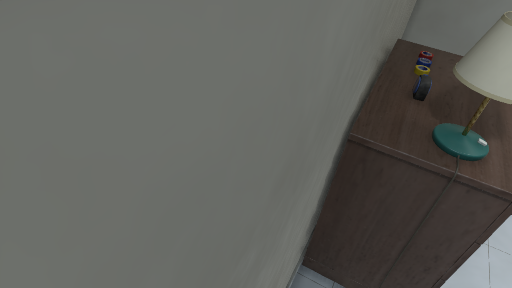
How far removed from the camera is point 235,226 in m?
0.247

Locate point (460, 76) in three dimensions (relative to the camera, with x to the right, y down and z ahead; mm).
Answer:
(467, -154, 753)

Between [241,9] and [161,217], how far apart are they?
0.297ft

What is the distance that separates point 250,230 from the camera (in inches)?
11.76

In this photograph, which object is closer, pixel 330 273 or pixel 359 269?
pixel 359 269

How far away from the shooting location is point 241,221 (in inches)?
10.14

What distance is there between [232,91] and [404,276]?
1.168 meters

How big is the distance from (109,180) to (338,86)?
0.398 metres

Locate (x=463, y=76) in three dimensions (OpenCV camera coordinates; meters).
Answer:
(0.470, -0.153, 0.746)

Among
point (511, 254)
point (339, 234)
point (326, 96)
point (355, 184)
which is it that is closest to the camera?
point (326, 96)

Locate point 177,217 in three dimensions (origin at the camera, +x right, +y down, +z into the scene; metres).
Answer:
(-0.036, 0.034, 0.151)

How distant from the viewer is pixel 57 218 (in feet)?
0.282

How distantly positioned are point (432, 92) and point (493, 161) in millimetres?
330

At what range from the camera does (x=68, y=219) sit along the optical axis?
90mm

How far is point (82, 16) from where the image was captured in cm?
7.1

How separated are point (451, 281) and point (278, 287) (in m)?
0.913

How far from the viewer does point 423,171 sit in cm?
85.2

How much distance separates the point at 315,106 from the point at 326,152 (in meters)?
0.308

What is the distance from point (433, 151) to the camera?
85.3 cm

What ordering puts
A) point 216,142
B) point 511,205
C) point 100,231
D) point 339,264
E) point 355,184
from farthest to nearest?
point 339,264 → point 355,184 → point 511,205 → point 216,142 → point 100,231

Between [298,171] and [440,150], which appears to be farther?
[440,150]

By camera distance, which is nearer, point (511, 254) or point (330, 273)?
point (330, 273)

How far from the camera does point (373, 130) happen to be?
2.944 feet
